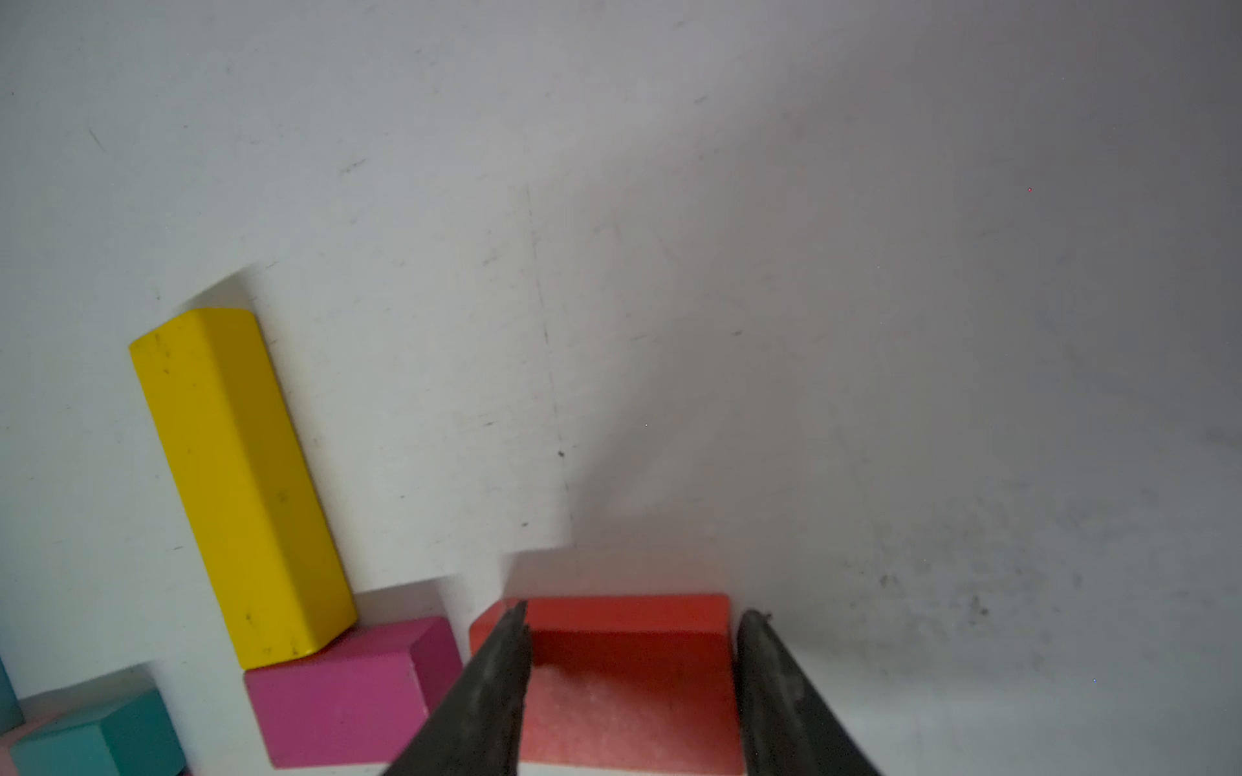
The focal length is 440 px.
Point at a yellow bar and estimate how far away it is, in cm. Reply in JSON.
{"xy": [200, 362], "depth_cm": 11.2}
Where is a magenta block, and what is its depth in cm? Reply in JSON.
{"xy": [343, 704], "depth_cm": 11.5}
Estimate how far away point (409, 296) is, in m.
0.113
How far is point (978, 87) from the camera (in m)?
0.083
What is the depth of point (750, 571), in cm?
10.1
